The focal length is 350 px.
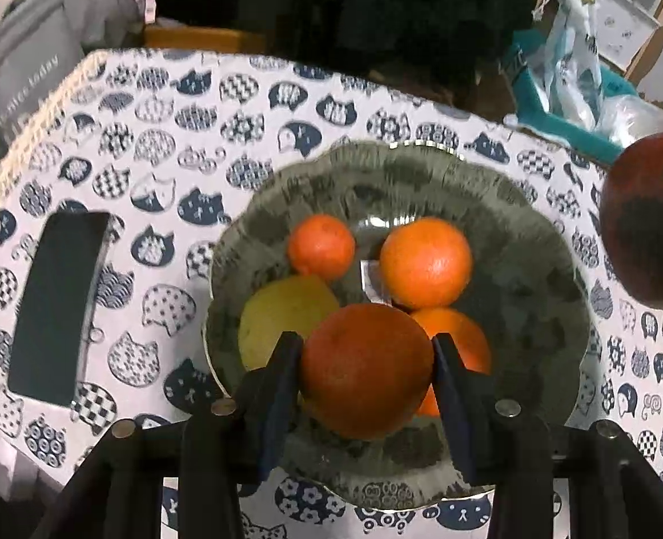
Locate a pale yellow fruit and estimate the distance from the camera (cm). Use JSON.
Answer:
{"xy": [281, 310], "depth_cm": 18.0}

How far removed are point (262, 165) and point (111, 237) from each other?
14.5 centimetres

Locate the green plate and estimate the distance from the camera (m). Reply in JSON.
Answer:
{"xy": [533, 265], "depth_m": 0.234}

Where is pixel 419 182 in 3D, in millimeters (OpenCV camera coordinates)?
(75, -75, 290)

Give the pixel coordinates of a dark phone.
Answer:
(59, 310)

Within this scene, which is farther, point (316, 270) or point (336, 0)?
point (336, 0)

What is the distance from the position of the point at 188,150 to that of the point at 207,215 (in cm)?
7.2

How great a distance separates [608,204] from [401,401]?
0.105 metres

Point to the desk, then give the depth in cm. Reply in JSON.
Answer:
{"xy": [184, 139], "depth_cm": 28.9}

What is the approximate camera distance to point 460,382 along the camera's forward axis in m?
0.084

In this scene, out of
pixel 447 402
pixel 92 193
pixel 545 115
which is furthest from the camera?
pixel 545 115

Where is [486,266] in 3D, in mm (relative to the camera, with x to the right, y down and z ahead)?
(124, -2, 262)

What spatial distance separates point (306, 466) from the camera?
0.177 metres

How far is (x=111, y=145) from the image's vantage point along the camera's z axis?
0.277 meters

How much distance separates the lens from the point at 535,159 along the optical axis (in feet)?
0.970

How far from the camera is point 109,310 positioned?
0.225 metres

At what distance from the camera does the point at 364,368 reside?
9.6 cm

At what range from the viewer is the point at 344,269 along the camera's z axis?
0.231 meters

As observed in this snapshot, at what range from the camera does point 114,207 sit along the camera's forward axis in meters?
0.259

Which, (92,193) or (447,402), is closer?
(447,402)

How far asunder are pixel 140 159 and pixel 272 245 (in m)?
0.155
